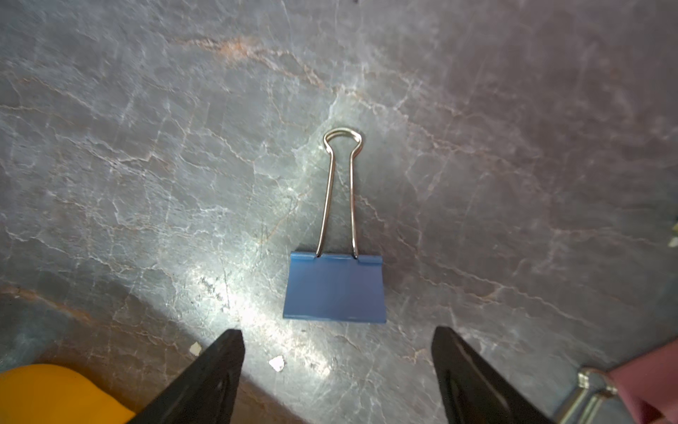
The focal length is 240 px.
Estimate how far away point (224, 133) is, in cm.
13.7
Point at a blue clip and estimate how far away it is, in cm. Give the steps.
Location: (335, 284)
Edge pixels: (334, 320), (342, 128)
Size in the image = √((342 - 334)² + (320 - 128)²) = 192 px
Real size ≈ 9.7 cm
Depth = focal length × real size / size in the image = 240 × 9.7 / 192 = 12.1 cm
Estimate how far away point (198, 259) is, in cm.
14.0
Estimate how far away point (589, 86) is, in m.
0.135
